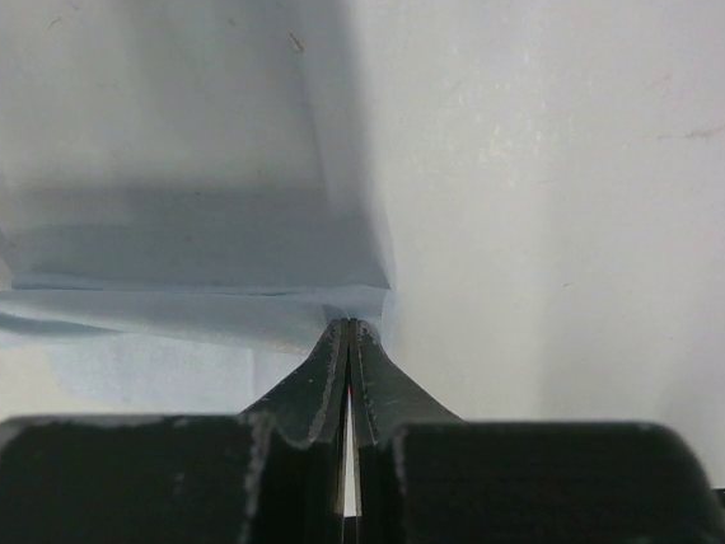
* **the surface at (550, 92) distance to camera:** 147 mm.
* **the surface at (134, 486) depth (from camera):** 32 mm.
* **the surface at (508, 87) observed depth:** 147 mm.
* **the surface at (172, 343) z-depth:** 195 mm.
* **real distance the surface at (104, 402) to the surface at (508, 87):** 201 mm.
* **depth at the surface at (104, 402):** 212 mm.
